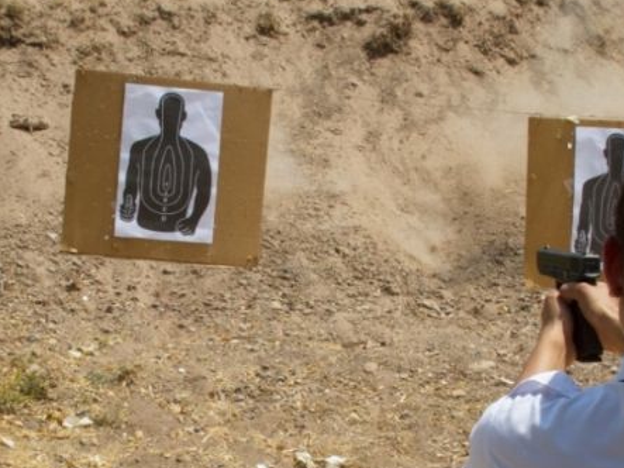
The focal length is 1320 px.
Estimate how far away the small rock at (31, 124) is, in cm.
996.9
